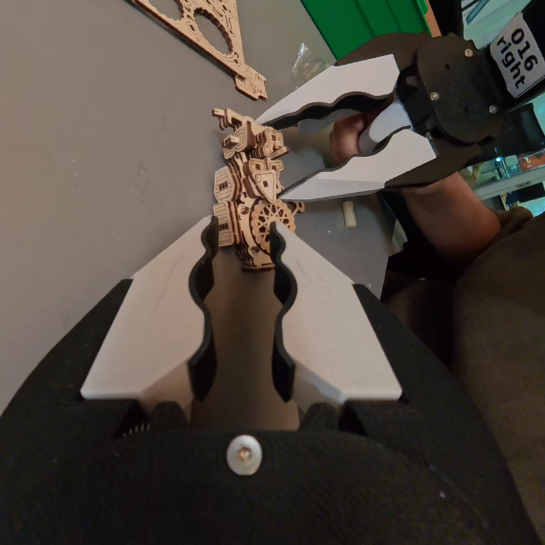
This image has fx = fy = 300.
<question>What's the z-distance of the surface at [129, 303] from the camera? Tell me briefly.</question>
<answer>Close to 84 millimeters.</answer>
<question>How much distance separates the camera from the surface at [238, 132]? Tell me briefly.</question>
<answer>Close to 158 millimeters.</answer>
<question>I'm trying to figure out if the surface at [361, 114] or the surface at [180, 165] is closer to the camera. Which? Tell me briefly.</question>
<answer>The surface at [180, 165], it seems.</answer>
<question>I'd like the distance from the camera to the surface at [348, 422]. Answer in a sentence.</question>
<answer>I'd say 69 millimeters.</answer>
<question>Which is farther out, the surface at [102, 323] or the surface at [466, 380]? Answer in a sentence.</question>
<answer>The farther one is the surface at [466, 380].</answer>
